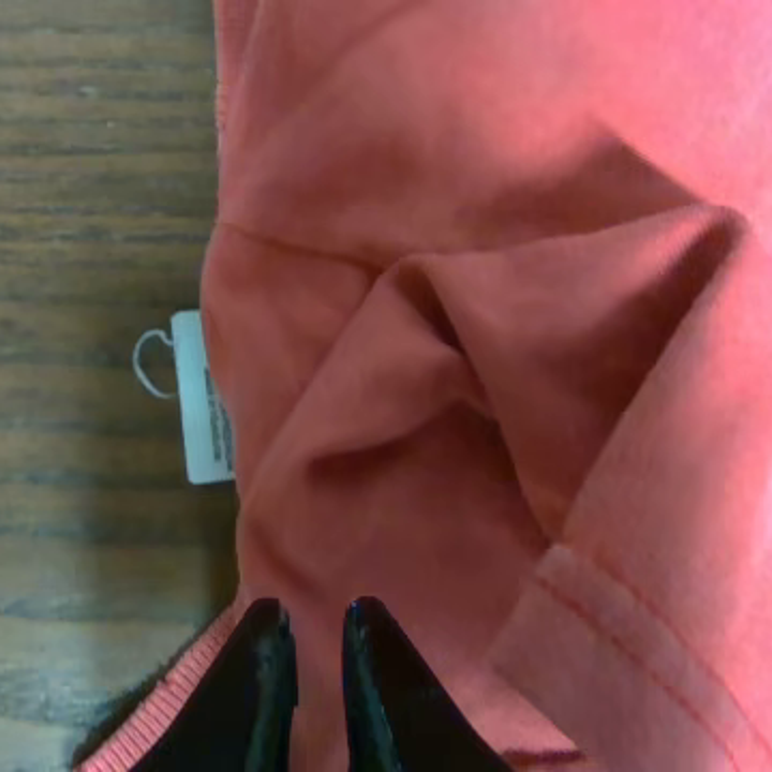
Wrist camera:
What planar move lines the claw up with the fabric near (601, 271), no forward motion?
48 mm right and 39 mm up, then it's aligned.

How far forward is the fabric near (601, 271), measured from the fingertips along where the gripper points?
About 41 mm.

